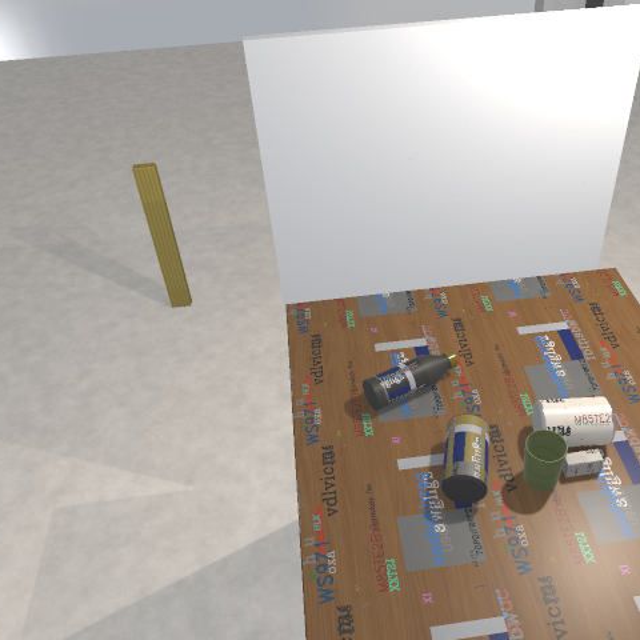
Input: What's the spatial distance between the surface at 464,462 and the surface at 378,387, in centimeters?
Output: 21 cm
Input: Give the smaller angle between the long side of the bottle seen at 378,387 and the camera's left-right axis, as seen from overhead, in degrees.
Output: 27 degrees
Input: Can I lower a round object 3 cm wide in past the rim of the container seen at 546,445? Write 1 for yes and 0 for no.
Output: 1
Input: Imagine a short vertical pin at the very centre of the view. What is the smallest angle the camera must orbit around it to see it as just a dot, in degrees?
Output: 50 degrees
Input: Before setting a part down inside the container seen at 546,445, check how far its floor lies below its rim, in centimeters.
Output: 7 cm
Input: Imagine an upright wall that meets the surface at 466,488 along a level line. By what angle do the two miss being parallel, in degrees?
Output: 0 degrees
